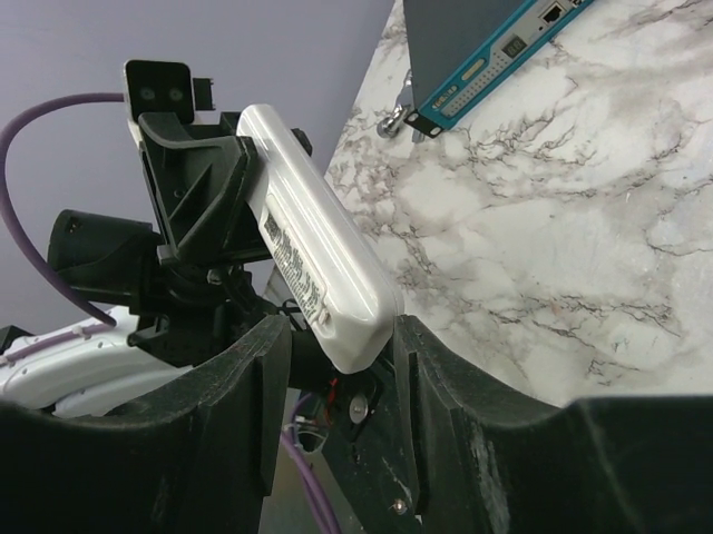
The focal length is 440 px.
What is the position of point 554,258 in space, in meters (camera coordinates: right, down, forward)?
(0.136, -0.007, 0.304)

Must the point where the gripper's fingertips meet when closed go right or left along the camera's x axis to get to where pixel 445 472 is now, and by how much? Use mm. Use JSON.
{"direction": "right", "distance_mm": 20}

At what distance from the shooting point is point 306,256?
0.558 feet

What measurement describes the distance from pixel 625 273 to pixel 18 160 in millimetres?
683

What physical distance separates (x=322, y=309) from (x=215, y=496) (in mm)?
95

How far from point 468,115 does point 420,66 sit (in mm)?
73

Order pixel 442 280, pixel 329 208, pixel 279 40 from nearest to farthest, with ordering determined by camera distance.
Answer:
pixel 329 208, pixel 442 280, pixel 279 40

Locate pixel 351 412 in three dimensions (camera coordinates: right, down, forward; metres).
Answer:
(-0.008, 0.144, 0.440)

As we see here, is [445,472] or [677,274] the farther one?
[677,274]

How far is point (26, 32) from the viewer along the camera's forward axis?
0.521m

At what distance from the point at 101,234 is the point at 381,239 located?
28.3 centimetres

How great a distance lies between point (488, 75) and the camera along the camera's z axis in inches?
15.55

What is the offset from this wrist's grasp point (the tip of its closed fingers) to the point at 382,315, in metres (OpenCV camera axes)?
(0.014, -0.004, 0.001)

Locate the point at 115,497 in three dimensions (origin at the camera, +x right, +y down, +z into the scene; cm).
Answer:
(-2.8, 2.6, 5.0)

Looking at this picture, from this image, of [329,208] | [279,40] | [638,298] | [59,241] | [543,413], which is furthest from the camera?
[279,40]

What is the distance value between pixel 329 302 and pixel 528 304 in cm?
20.0

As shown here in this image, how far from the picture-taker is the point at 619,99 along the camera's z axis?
295mm

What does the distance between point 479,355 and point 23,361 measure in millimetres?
415

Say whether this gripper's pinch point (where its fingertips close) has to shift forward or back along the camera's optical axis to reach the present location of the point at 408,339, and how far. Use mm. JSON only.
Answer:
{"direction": "back", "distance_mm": 32}

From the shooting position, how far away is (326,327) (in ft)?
0.546

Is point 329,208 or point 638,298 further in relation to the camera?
point 638,298

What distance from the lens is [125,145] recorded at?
600 mm

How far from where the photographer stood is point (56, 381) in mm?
403

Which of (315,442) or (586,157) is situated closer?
(586,157)

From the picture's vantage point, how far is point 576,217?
298 millimetres

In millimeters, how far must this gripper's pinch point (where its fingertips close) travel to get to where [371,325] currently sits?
10

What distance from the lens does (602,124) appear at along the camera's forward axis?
30.1 cm
